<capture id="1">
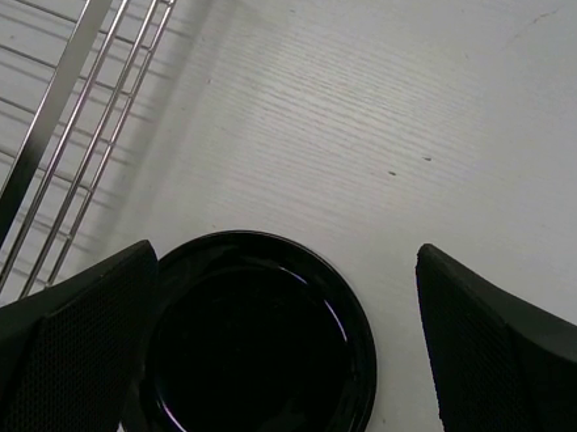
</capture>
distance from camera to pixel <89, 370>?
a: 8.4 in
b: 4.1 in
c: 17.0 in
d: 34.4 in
b
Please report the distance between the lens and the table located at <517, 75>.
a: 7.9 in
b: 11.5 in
b
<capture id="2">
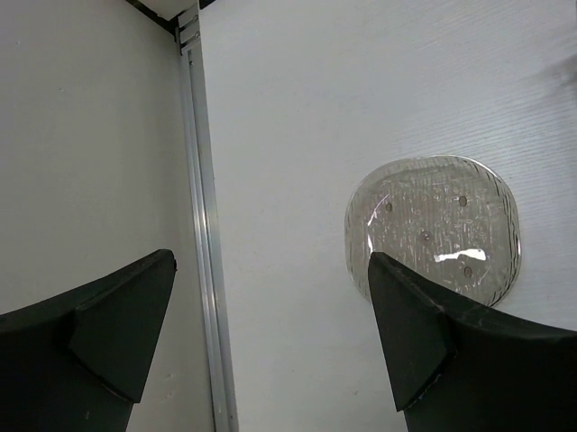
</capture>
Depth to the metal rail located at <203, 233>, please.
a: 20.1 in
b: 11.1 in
a
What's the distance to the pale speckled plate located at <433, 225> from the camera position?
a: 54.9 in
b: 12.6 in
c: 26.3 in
b
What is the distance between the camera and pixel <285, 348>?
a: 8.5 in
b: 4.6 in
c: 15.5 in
c
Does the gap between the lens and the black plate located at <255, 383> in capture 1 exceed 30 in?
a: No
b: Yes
a
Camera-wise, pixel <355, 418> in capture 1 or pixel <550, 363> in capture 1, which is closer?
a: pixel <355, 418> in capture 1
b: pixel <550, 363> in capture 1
b
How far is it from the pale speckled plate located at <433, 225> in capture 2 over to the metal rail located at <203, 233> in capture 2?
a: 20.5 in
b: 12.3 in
b
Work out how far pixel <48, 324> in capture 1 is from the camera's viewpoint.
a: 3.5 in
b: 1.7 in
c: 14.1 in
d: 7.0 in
a
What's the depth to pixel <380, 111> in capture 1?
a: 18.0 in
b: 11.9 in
b
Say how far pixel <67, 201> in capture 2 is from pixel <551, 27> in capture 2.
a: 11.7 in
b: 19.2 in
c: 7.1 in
b
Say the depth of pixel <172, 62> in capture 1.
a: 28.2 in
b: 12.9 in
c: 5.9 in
b
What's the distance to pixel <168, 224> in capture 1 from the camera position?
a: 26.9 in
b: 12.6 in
b
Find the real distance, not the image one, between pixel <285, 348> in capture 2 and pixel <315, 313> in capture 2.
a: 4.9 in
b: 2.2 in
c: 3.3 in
b
